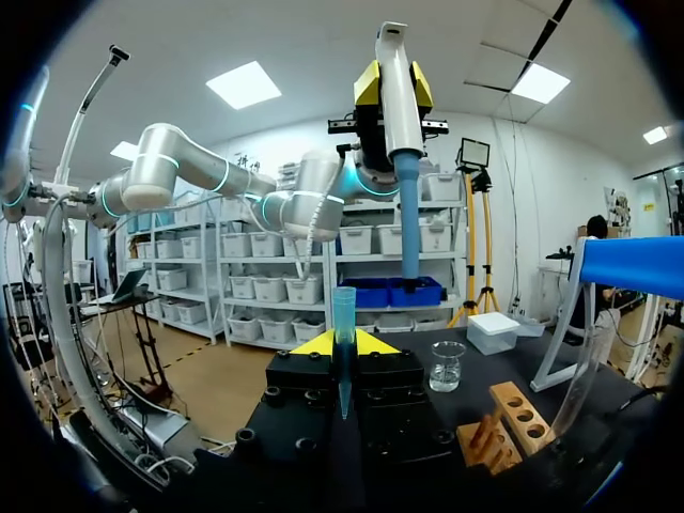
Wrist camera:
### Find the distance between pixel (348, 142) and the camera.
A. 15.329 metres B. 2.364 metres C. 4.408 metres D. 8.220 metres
B.

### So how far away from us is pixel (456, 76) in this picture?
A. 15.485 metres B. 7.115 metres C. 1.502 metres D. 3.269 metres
C.

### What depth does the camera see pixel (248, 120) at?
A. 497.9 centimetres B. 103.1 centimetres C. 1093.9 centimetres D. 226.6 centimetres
D.

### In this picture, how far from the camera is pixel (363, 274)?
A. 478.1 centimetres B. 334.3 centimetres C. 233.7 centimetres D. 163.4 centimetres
C.

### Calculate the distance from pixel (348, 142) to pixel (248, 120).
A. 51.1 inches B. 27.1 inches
A.

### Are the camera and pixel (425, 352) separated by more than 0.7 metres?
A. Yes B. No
B.

